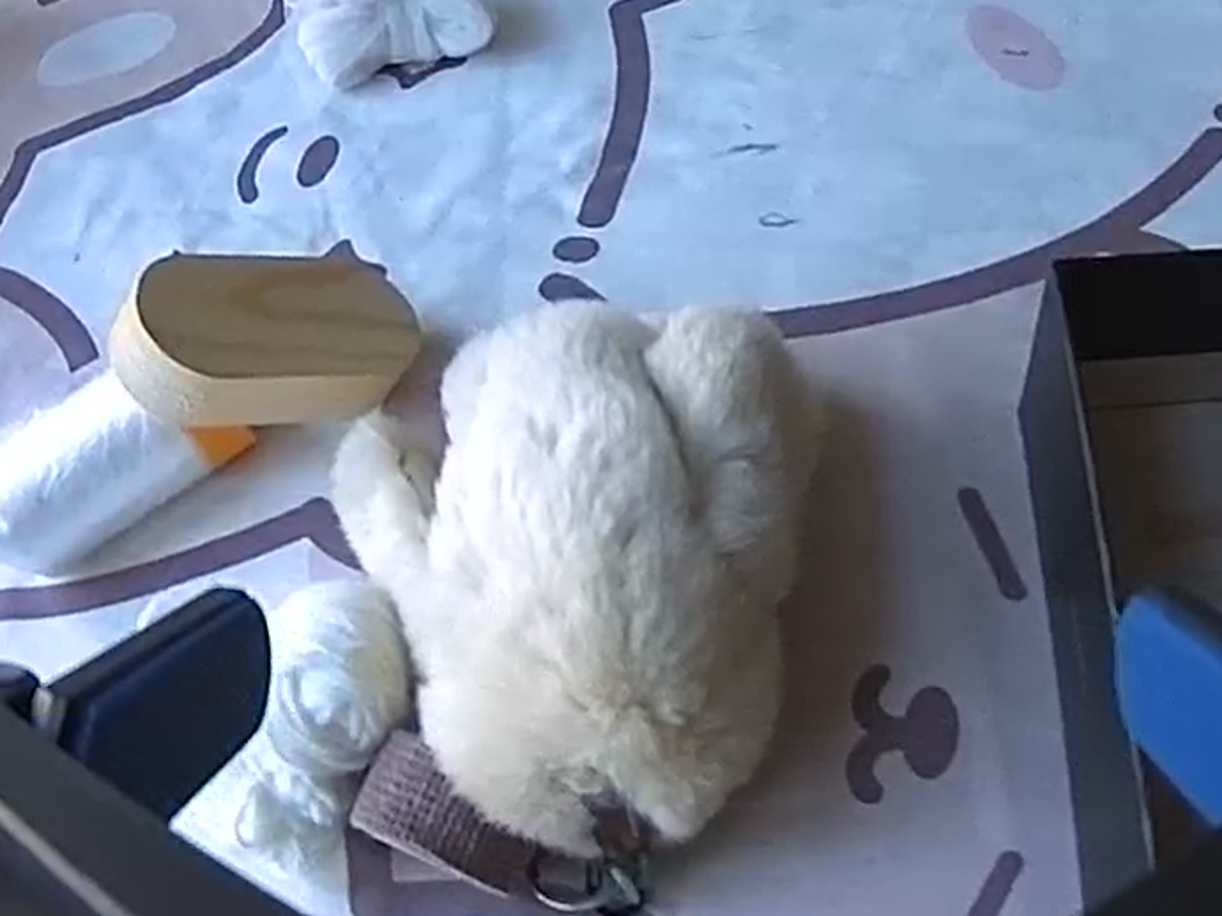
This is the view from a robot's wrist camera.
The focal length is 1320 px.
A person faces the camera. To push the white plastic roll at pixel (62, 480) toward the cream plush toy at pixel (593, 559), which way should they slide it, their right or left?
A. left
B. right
A
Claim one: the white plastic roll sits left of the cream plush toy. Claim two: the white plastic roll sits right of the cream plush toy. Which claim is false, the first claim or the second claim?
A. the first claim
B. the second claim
B
